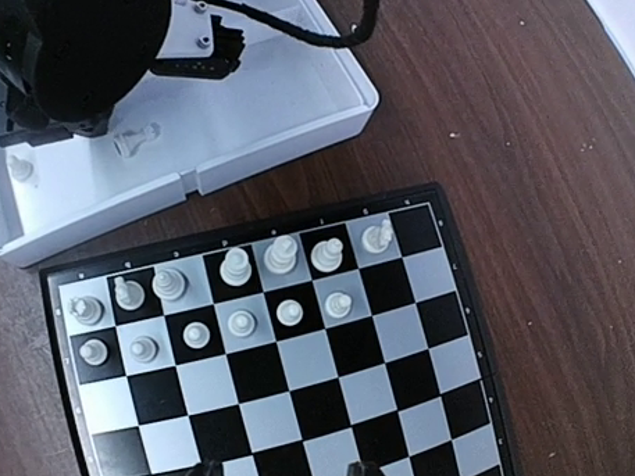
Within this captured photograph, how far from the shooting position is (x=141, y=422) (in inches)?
10.01

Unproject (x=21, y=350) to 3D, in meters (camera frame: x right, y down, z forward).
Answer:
(-0.195, 0.076, 0.264)

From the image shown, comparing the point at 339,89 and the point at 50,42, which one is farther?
the point at 339,89

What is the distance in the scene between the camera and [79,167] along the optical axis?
0.983 feet

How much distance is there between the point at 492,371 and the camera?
0.992 feet

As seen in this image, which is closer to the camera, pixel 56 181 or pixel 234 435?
pixel 234 435

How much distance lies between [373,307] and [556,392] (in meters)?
0.17

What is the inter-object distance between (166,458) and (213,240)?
0.14 meters

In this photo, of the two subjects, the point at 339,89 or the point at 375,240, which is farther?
the point at 339,89

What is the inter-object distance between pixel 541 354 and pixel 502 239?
9.5 cm

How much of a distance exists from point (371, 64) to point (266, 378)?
10.09 inches

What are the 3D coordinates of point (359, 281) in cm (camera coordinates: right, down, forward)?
(2.7, 2.8, 30.2)

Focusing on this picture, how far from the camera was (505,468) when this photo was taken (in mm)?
287

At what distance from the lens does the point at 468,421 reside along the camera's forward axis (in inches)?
11.45

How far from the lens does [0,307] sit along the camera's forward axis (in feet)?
0.88

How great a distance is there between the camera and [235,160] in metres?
0.29

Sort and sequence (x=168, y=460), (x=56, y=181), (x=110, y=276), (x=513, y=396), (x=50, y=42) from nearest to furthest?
1. (x=50, y=42)
2. (x=168, y=460)
3. (x=110, y=276)
4. (x=56, y=181)
5. (x=513, y=396)

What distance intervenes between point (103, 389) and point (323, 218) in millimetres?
177

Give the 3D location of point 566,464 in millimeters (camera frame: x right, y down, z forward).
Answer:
(201, 178, 311)

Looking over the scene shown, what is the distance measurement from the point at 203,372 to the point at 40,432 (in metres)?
0.12

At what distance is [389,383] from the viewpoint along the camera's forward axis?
11.34 inches

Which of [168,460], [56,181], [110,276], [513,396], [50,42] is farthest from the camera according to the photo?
[513,396]

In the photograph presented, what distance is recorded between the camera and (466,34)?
0.40m
